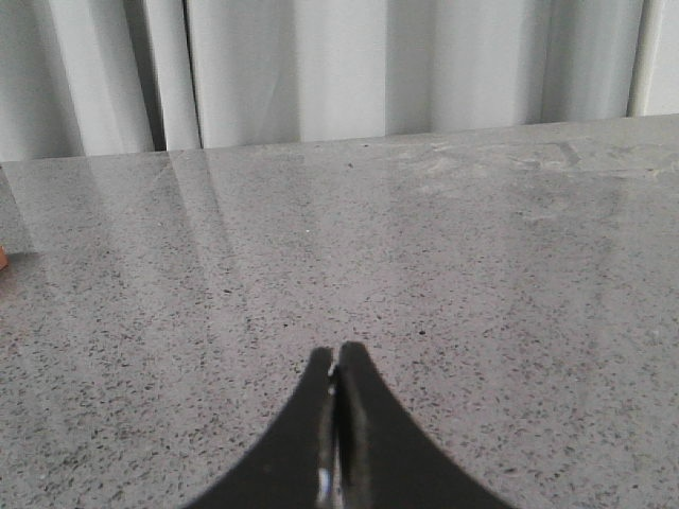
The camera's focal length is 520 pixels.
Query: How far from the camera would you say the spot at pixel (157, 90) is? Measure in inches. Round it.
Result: About 25 in from the camera.
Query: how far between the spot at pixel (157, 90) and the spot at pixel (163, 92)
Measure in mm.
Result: Roughly 21 mm.
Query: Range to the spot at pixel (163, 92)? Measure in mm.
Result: 624 mm.
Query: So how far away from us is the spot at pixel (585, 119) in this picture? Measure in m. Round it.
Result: I'd estimate 0.65 m.
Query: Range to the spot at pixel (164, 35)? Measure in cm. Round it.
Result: It's about 59 cm away.
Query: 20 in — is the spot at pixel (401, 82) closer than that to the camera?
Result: no
